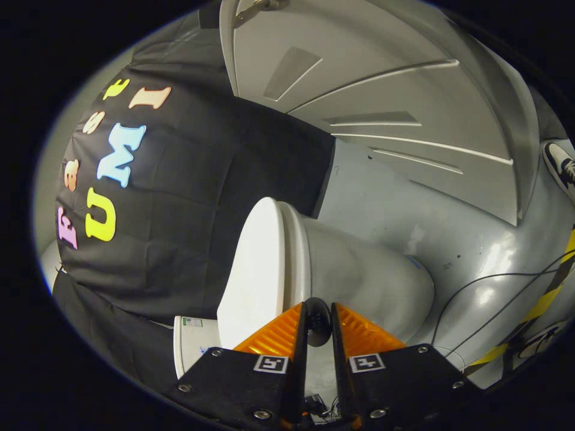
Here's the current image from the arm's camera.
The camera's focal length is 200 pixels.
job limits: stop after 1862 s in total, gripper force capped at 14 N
What is the distance between the pale panelled door near (389, 102) and the grey floor near (442, 221), measured point to point, in centimeters? Approximately 39.7 cm
Based on this photo, what's the distance between the spot at pixel (456, 209) and the spot at pixel (188, 148), in centimeters? Approximately 109.3 cm
Could you estimate how far the pale panelled door near (389, 102) is from the camera, in centimeters? Approximately 12.9 cm
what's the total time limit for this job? the job has to stop after 1862 s in total.
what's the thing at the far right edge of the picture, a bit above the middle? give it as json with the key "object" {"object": "shoe"}
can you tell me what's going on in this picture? it's a fisheye view from a gripper with black and orange fingers, facing a white toilet on a grey floor, with a pale panelled door and a black cloth with colourful letters behind it.
How far is the grey floor near (442, 221) from where the picture was taken, in centimeters? Approximately 36.7 cm
